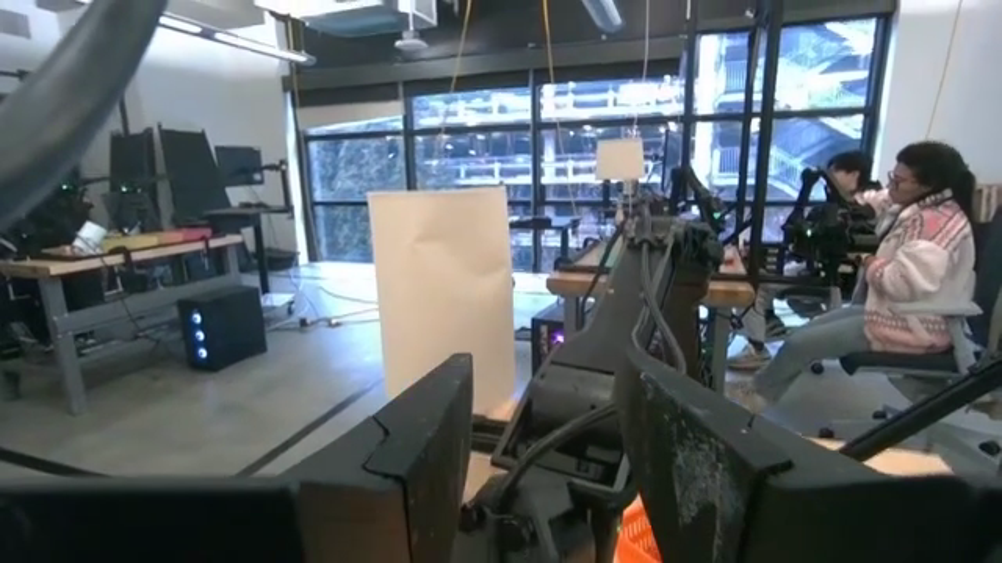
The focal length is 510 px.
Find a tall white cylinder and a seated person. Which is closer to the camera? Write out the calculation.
Tall white cylinder: at (442, 290), depth ≈ 53.6 cm
Seated person: at (924, 268), depth ≈ 171.4 cm
Depths: 53.6 < 171.4
Closer to the camera: tall white cylinder
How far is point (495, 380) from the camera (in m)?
0.580
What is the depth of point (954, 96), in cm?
329.7
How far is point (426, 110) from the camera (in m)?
5.101
